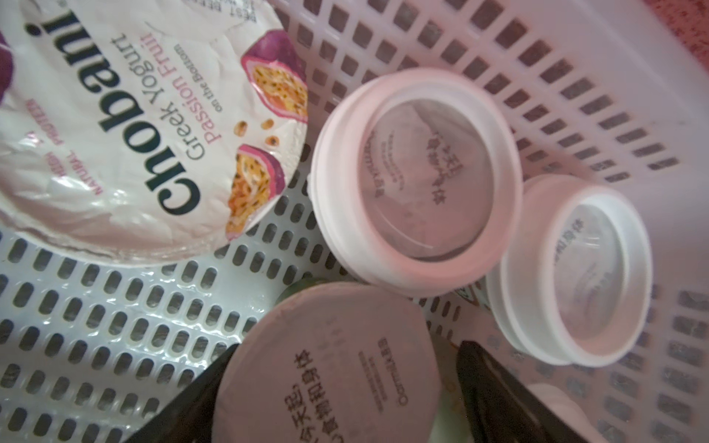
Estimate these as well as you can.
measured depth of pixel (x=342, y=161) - 6.7 cm
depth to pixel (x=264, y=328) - 6.7 cm
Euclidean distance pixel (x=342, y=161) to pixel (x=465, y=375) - 8.2 cm
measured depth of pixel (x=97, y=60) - 7.3 cm
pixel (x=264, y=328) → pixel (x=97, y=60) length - 8.8 cm
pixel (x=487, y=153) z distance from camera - 8.3 cm
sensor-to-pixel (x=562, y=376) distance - 12.8 cm
